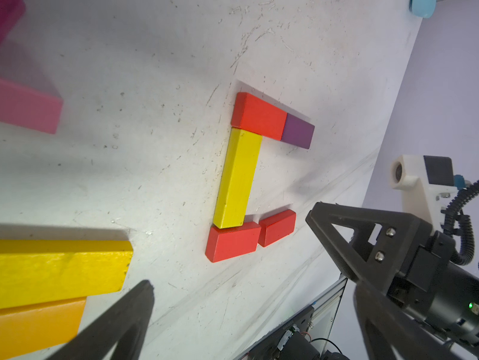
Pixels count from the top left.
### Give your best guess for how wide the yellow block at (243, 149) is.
about 0.031 m

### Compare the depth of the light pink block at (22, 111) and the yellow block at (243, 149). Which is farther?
the yellow block

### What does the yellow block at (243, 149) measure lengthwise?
about 0.089 m

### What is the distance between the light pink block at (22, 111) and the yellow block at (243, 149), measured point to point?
about 0.134 m

